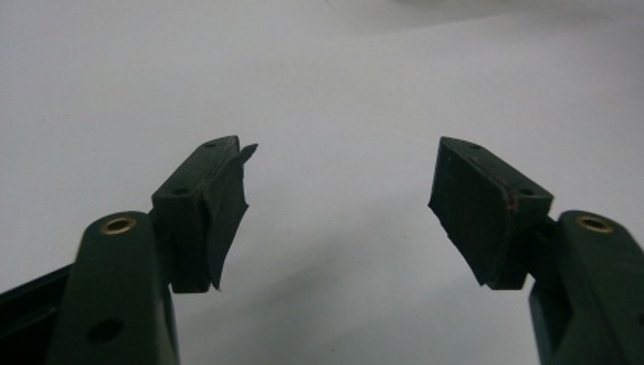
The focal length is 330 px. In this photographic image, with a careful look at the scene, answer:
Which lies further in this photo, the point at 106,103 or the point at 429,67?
the point at 429,67

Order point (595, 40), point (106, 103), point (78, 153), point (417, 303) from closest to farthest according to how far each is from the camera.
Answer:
1. point (417, 303)
2. point (78, 153)
3. point (106, 103)
4. point (595, 40)

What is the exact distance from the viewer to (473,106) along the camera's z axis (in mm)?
206

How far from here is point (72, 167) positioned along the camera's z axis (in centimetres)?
15.0

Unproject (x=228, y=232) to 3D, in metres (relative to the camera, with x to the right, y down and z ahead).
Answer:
(-0.026, 0.014, 0.093)

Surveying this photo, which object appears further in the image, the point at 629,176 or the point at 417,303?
the point at 629,176

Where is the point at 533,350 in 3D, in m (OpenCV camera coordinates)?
(0.077, 0.061, 0.119)

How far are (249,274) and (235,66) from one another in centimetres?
13.8

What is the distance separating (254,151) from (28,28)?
185 mm

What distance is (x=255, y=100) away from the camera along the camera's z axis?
0.623 ft

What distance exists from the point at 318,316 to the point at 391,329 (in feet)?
0.088

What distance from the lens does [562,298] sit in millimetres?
66

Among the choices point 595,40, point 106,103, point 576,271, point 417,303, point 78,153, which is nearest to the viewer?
point 576,271

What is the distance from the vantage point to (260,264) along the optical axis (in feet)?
0.426

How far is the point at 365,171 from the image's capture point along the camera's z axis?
164mm

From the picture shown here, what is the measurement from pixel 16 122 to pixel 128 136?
0.183ft

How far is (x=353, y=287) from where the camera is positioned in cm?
12.7

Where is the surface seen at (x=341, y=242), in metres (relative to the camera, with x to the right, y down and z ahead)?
(0.008, 0.025, 0.139)

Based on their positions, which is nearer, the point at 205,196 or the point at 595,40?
the point at 205,196

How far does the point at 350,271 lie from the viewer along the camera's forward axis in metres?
0.132

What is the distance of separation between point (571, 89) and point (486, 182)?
0.681 ft

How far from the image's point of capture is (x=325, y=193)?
154 millimetres

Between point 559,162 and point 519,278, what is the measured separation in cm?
13.4
